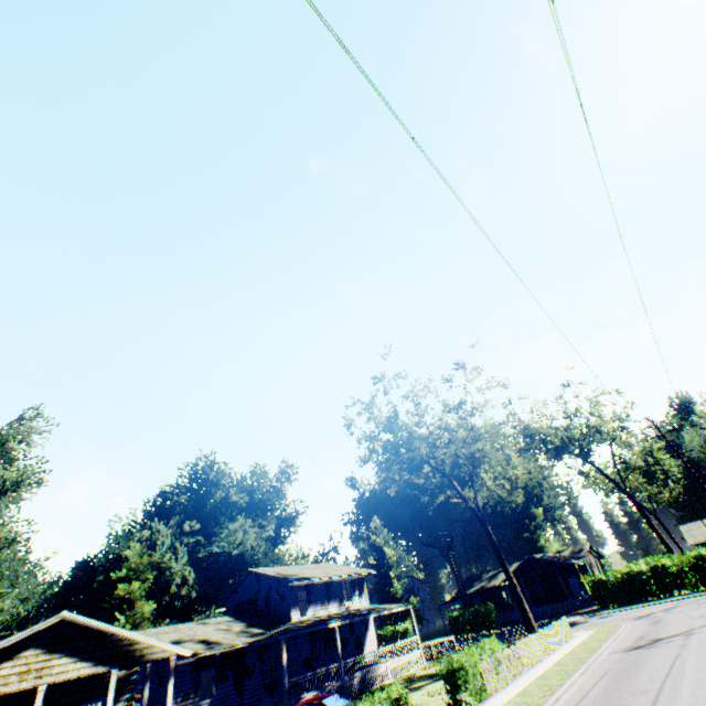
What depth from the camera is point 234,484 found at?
5212cm

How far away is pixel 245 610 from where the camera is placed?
3375 cm

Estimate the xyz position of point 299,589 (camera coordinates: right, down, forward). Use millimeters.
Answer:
(-4788, 21178, 31594)

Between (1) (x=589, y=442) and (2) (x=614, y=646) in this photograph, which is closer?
(2) (x=614, y=646)

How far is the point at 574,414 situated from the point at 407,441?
3092cm

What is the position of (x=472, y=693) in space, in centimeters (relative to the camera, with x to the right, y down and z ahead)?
(533, 1515, 1572)

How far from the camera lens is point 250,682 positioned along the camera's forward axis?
82.4ft

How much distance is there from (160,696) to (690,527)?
206 ft

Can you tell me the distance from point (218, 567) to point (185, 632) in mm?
21675

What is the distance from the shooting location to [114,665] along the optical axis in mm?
15297

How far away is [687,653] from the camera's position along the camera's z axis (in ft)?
51.4

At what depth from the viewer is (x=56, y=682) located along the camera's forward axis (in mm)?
14391

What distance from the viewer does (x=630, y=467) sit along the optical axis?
49.1 metres

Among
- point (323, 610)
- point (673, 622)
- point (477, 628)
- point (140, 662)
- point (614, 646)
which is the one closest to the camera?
point (140, 662)

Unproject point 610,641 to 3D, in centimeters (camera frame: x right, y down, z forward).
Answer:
(1588, 1779, 2177)

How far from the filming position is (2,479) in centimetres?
3650

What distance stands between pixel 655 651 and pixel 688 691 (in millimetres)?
7403

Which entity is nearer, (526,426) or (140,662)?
(140,662)

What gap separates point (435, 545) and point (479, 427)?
53.1 meters

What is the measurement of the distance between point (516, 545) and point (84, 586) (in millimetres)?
74687

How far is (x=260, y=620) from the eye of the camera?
99.0 ft

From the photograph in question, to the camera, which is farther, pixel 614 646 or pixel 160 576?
pixel 160 576

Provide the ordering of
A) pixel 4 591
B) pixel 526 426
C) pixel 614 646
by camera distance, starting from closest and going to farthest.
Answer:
pixel 614 646 → pixel 526 426 → pixel 4 591
